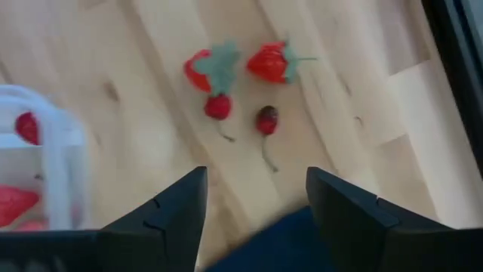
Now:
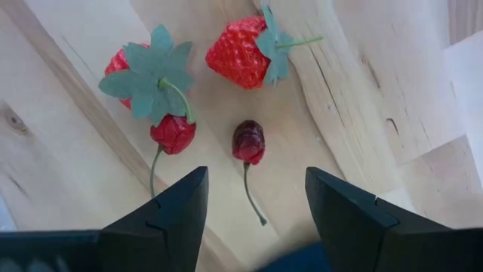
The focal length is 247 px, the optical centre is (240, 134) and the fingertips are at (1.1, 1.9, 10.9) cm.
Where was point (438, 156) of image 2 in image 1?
[391, 147]
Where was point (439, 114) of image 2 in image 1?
[389, 118]
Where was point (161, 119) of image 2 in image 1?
[215, 95]
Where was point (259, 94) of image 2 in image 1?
[276, 90]
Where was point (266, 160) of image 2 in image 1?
[277, 135]
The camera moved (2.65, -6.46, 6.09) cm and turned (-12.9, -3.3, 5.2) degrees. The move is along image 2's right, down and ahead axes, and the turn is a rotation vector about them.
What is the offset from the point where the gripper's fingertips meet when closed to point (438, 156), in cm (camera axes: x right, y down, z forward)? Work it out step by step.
In image 1: (391, 147)
Lens distortion: small
Corrected for the turn = (391, 147) rotated by (12.9, 3.3, -5.2) degrees = (413, 75)
Shift in y = 75 - 156 = -81 px
Pixels from centre = 75 - 134 = -59 px
Depth = (focal length × move down - pixels from centre × move ahead) / shift = (247 × (-6.46) - (-59) × 6.09) / (-81) = (-1595.62 - (-359.31)) / (-81) = -1236.31 / (-81) = 15.3 cm
Right of the camera = (x - centre x) × depth / focal length = (438 - 240) × 15.3 / 247 = 12.3 cm
Down from the camera = (y - centre y) × depth / focal length = (156 - 134) × 15.3 / 247 = 1.4 cm
Offset = (right, down, depth) - fingertips = (12.3, 1.4, 15.3) - (1.1, 1.9, 10.9) = (11.2, -0.5, 4.4) cm
Would the fingertips close on that exact spot? no
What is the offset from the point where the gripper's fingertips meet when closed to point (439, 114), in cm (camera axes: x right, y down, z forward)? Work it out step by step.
In image 1: (389, 118)
Lens distortion: small
Corrected for the turn = (389, 118) rotated by (12.9, 3.3, -5.2) degrees = (412, 43)
Shift in y = 43 - 114 = -71 px
Pixels from centre = 43 - 134 = -91 px
Depth = (focal length × move down - pixels from centre × move ahead) / shift = (247 × (-6.46) - (-91) × 6.09) / (-71) = (-1595.62 - (-554.19)) / (-71) = -1041.43 / (-71) = 14.7 cm
Right of the camera ≈ 12.0 cm
Down from the camera ≈ -1.2 cm
Offset = (right, down, depth) - fingertips = (12.0, -1.2, 14.7) - (1.1, 1.9, 10.9) = (10.9, -3.1, 3.8) cm
Would the fingertips close on that exact spot? no
